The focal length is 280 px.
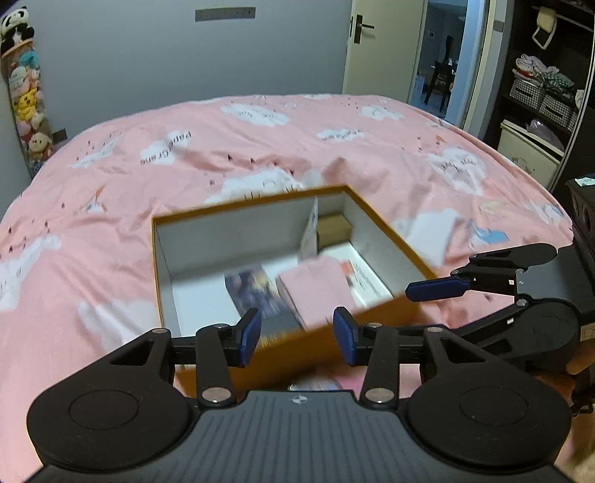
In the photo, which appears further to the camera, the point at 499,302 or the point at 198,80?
the point at 198,80

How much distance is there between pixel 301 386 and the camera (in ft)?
0.887

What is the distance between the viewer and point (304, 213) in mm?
432

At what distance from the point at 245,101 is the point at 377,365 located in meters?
1.108

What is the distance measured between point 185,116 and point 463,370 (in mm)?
936

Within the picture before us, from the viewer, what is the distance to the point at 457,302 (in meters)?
0.341

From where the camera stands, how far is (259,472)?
0.037 m

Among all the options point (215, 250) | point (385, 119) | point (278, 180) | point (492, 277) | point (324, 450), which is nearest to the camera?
point (324, 450)

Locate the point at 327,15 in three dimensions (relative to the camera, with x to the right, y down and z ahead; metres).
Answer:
(0.216, -1.785, 1.559)

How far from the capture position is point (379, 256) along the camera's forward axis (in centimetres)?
39.3

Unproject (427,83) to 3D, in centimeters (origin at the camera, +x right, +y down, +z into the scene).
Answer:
(223.1, -285.3, 381.1)

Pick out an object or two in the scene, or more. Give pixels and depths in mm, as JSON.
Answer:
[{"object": "leaning white tube", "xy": [311, 234], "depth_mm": 391}, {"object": "door", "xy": [383, 48], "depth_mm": 1834}, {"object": "illustrated card box", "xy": [251, 288], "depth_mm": 374}, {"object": "pink pouch", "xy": [316, 292], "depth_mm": 355}, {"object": "tan box", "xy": [333, 229], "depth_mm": 432}]

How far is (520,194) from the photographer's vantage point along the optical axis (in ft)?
1.929

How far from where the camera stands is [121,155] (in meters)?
0.642

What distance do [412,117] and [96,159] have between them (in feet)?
3.978

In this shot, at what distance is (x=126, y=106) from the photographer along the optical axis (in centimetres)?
150.2

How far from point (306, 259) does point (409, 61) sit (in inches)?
101.58

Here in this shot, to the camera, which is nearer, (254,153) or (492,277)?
(492,277)
